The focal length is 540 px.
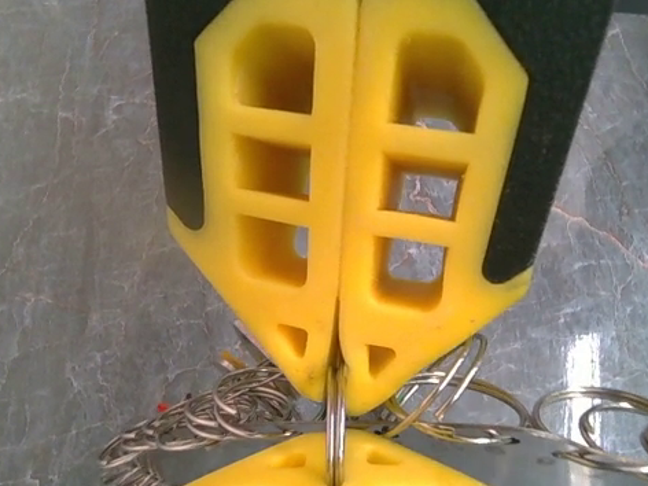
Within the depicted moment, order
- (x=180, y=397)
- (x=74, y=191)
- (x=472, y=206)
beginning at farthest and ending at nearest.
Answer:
(x=74, y=191) → (x=180, y=397) → (x=472, y=206)

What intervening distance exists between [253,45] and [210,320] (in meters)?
0.210

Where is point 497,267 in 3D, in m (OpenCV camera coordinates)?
(0.022, 0.003, 0.068)

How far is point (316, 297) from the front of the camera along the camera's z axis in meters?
0.076

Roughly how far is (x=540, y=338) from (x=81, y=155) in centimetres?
26.9

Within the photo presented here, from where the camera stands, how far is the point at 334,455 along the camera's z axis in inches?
3.09

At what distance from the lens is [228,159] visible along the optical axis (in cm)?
7.1

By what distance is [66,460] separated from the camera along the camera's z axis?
0.752 feet

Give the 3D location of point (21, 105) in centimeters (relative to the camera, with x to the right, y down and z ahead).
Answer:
(-18.9, -8.6, 33.9)

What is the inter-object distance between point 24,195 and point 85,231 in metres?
0.047

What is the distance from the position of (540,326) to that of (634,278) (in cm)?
5.8

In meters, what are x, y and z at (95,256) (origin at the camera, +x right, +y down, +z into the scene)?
(-0.119, 0.007, 0.282)

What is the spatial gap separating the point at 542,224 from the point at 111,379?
0.230 metres

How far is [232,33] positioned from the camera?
6.4 cm

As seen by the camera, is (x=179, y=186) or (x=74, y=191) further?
(x=74, y=191)

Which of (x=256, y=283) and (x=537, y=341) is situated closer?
(x=256, y=283)

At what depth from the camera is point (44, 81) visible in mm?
349

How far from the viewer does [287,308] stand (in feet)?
0.257

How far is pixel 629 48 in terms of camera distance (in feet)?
1.153

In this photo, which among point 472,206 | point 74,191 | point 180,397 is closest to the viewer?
point 472,206

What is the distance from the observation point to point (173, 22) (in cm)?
6.5

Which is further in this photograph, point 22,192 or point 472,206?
point 22,192
